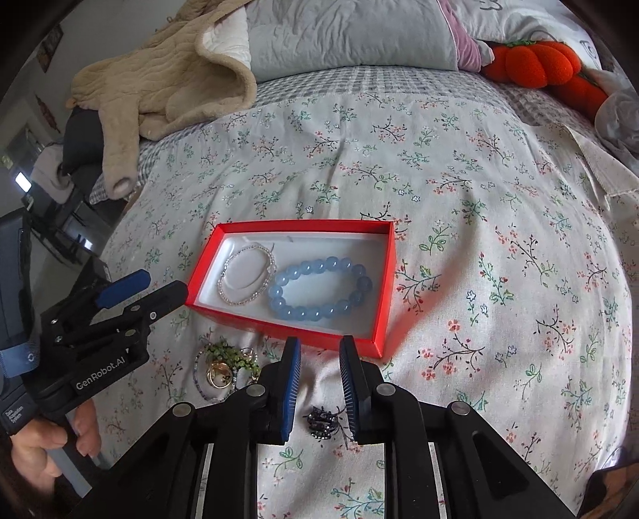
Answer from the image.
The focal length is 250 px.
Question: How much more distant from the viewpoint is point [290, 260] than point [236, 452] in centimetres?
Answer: 17

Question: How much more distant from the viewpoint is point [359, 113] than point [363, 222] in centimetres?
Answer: 15

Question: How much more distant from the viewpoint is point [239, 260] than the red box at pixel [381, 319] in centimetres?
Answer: 8

